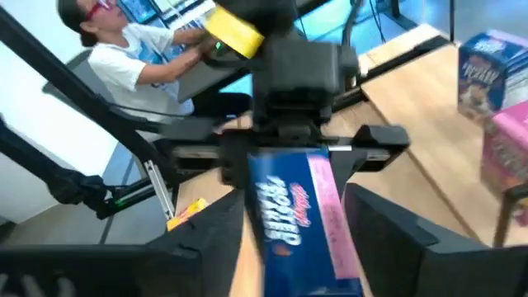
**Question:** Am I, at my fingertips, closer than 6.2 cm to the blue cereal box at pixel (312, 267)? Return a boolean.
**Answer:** True

